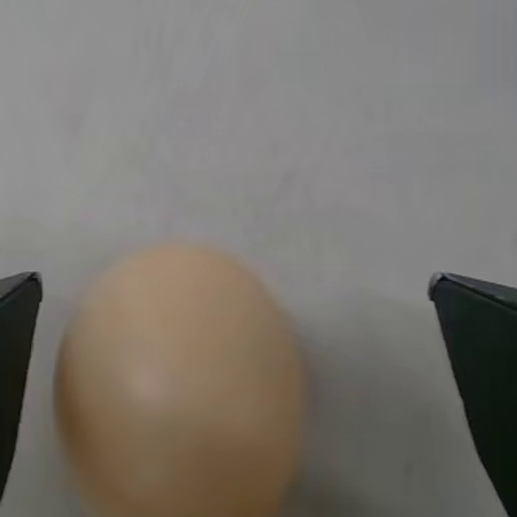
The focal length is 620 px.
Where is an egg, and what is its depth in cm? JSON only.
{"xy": [180, 373], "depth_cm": 8.2}
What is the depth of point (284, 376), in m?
0.090
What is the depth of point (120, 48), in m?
0.154
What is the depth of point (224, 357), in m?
0.084
